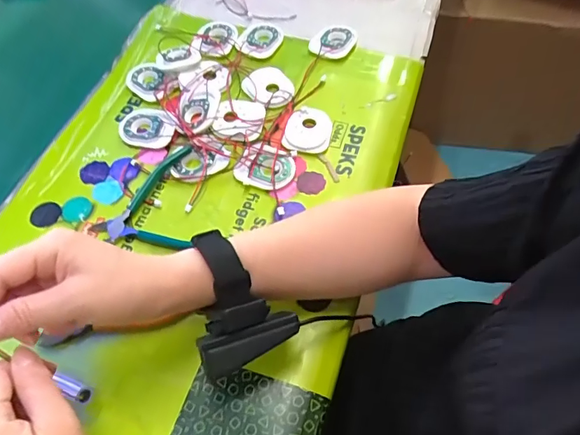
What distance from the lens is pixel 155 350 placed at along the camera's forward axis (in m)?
0.371

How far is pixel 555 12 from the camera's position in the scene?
1152 millimetres

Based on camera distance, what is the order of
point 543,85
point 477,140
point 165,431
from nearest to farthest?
point 165,431 < point 543,85 < point 477,140

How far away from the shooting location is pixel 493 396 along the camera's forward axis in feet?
0.842

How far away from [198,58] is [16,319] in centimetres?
34.9

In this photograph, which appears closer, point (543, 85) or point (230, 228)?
point (230, 228)

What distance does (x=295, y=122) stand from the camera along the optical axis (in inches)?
18.86

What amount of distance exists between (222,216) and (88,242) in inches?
6.00

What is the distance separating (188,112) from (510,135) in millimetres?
1145

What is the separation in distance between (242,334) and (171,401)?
3.96 inches

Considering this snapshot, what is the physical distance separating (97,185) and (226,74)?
0.183 metres

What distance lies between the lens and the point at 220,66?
52.2cm

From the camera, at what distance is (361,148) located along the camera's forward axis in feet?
1.548

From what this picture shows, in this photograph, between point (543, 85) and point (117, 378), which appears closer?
point (117, 378)

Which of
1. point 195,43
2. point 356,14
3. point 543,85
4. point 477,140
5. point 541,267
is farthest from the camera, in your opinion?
point 477,140

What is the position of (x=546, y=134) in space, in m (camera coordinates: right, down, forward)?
(0.749, -0.243, 1.340)

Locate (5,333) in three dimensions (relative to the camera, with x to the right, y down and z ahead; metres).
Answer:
(-0.164, 0.067, 0.266)

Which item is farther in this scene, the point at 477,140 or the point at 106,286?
the point at 477,140

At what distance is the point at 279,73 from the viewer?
1.708ft

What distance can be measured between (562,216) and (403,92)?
0.295 m

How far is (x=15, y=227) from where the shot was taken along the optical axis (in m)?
0.421

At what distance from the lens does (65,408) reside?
262 mm

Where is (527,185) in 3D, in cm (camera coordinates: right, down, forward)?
(14.7, -2.0, 28.5)
